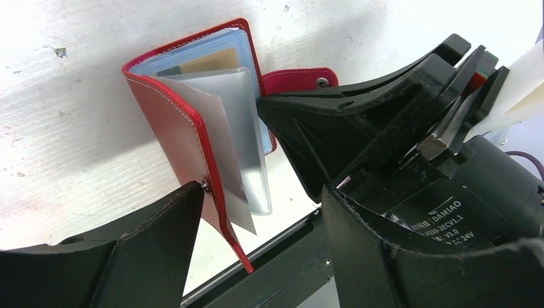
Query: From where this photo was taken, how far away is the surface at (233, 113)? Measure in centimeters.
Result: 14 centimeters.
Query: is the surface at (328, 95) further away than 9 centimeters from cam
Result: Yes.
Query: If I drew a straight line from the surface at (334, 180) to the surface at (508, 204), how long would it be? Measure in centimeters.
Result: 7 centimeters.
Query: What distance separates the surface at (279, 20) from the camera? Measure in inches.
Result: 7 inches.
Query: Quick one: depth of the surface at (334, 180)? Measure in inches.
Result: 6 inches.
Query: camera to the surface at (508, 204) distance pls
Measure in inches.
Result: 4 inches.
